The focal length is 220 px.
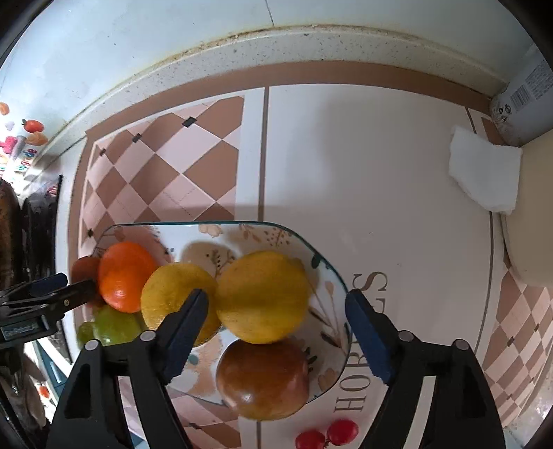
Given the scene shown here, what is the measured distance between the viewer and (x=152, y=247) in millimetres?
173

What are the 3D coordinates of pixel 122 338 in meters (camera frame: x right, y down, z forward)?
(-0.139, 0.100, 0.137)

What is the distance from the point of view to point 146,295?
0.378 ft

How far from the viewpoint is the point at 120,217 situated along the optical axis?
205 mm

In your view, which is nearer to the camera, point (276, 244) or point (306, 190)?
point (276, 244)

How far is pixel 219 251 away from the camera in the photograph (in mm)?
162

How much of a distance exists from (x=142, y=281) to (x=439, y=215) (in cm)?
24.9

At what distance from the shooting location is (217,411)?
6.34 inches

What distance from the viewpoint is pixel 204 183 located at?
0.185 metres

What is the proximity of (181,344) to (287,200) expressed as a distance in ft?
0.419

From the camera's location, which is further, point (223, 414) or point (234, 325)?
point (223, 414)

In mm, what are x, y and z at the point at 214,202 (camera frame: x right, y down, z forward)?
(-54, -19, 181)

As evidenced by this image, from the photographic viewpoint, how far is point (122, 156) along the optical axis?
0.215 m

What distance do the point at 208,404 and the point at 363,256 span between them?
21.9 cm

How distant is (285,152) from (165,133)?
5.53 inches

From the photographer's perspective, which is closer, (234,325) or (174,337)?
(174,337)

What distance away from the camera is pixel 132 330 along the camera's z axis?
0.147 m

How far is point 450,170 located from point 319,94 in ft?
0.455

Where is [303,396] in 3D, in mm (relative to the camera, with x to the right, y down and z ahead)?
(17, 102, 98)

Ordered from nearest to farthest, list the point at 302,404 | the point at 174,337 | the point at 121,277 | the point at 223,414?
1. the point at 174,337
2. the point at 302,404
3. the point at 121,277
4. the point at 223,414

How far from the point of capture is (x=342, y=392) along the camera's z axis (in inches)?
5.62

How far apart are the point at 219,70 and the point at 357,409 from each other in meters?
0.377

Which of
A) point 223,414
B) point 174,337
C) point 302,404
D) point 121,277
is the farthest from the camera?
point 223,414
